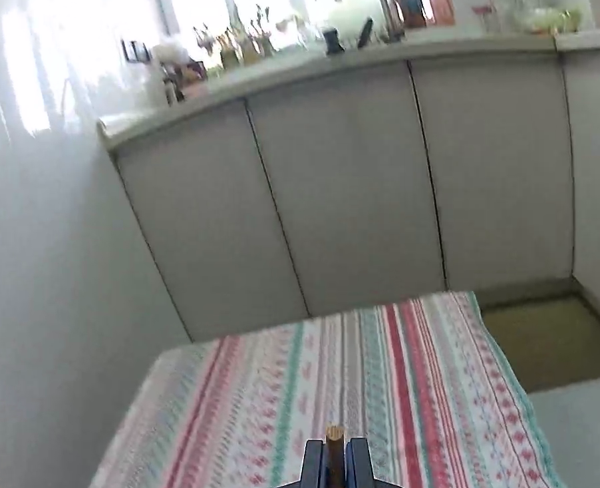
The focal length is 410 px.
How far is the point at 458,337 from me, looking through this camera?
=> 56.6 cm.
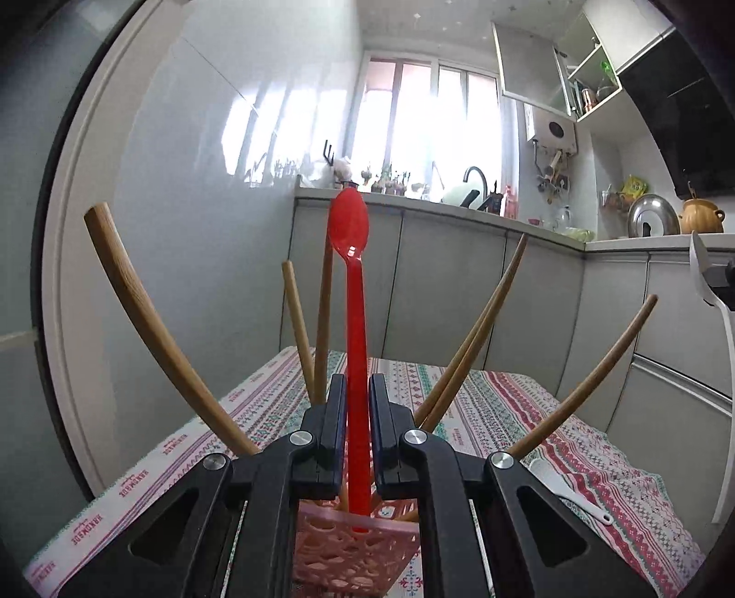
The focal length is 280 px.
How far is the point at 456,190 from me, looking through this camera?
=> 124.3 cm.
